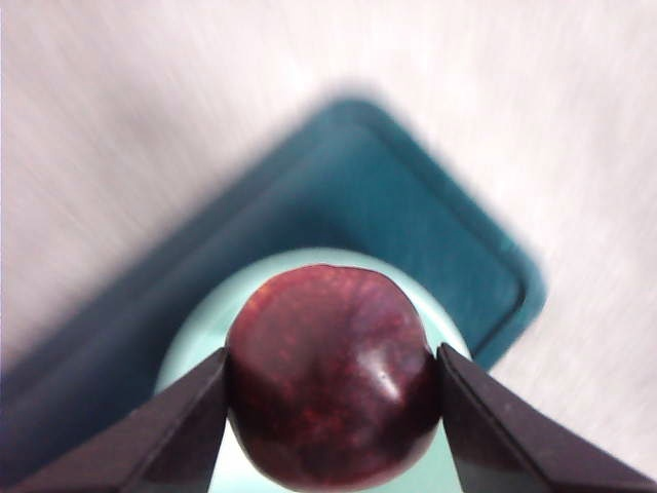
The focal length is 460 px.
Query: Report the point-to-point distance between the surface at x=213, y=40 and the surface at x=456, y=438.
A. 0.387 m
B. 0.254 m
Result: B
Query: Is the surface at x=213, y=40 or is the surface at x=146, y=424 the farther one from the camera?
A. the surface at x=146, y=424
B. the surface at x=213, y=40
Result: B
Query: depth from camera for the surface at x=456, y=438
A. 0.055 m
B. 0.104 m
Result: B
Query: Verify: the surface at x=605, y=87 has smaller depth from the camera than the surface at x=145, y=172.
A. Yes
B. No
Result: B
Query: For this image, determine the depth of the surface at x=280, y=123.
A. 0.183 m
B. 0.125 m
C. 0.267 m
Result: C
